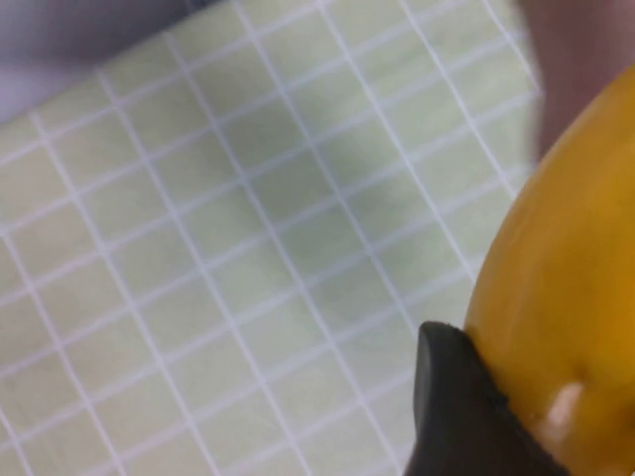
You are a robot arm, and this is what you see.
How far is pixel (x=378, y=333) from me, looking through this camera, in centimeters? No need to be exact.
Somewhere near 37 cm.
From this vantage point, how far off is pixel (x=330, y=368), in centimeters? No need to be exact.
It's 37 cm away.
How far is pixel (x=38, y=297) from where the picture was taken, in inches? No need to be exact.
Somewhere near 15 in.
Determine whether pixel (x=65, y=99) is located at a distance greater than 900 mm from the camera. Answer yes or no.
No
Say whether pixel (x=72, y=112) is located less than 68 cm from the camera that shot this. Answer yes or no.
Yes
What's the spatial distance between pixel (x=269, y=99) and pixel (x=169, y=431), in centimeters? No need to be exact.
approx 22 cm
